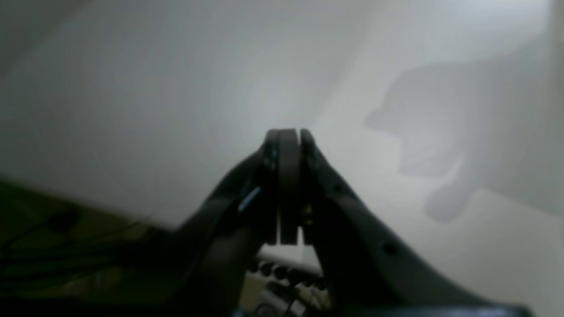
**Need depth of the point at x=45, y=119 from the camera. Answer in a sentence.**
The camera's distance to the point at x=45, y=119 comes out to 0.229 m.

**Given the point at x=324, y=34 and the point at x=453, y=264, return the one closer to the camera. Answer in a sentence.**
Between the point at x=324, y=34 and the point at x=453, y=264, the one closer to the camera is the point at x=453, y=264.

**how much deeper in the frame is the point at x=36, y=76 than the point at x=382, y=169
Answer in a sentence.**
Subtracting the depth of the point at x=382, y=169 from that of the point at x=36, y=76 gives 0.069 m.

